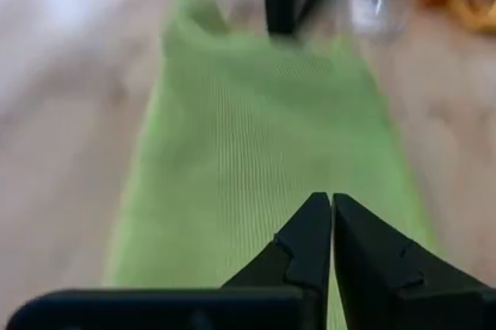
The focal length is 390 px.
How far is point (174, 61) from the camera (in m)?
0.285
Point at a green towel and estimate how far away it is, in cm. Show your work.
Position in the image: (266, 131)
Opposite edges: (140, 134), (420, 205)
Size in pixels = √((420 - 140)² + (205 - 134)²) = 289 px
True size ≈ 17.1 cm
Depth = focal length × true size / size in pixels = 390 × 17.1 / 289 = 23.1 cm
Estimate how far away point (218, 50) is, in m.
0.299
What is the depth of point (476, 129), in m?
0.297
